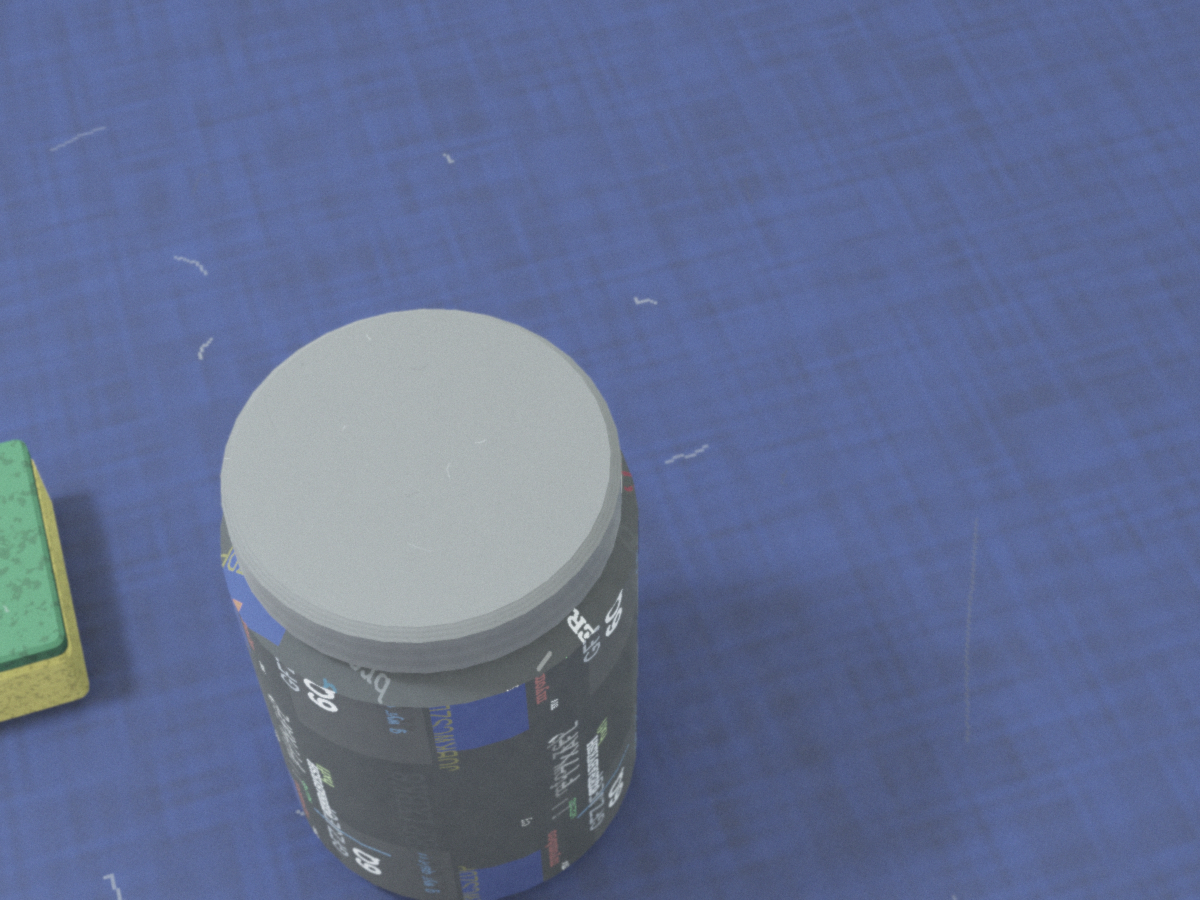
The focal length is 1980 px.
range to the jar @ (439,598):
13.3 inches
shallower of the spot at (1175,819) and the spot at (514,360):
the spot at (514,360)
the spot at (307,743) vs the spot at (937,782) closest:
the spot at (307,743)
the spot at (288,383) depth from viewpoint:
14.4 inches
the spot at (233,516) depth value:
13.8 inches
the spot at (402,716) depth estimate:
13.9 inches
